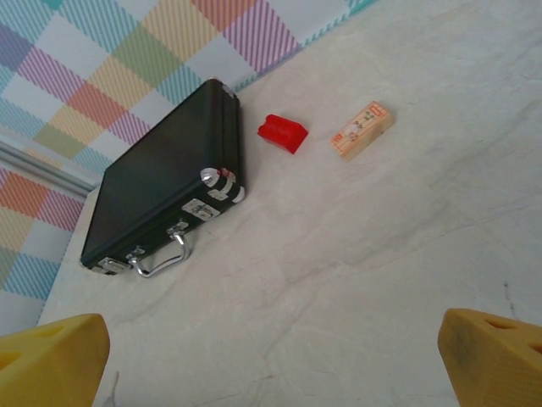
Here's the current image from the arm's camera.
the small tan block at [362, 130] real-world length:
6.0 cm
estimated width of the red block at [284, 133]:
3.3 cm
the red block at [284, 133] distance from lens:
39.0 cm
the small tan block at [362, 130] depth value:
32.1 cm
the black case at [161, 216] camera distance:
41.9 cm
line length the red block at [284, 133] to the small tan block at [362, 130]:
10.1 cm
